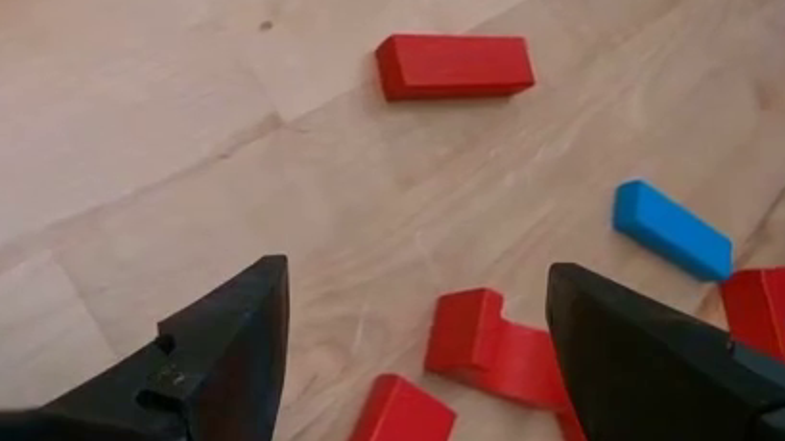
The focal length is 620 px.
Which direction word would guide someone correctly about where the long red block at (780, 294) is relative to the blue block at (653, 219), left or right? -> Right.
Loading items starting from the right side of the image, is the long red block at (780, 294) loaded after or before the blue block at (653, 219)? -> Before.
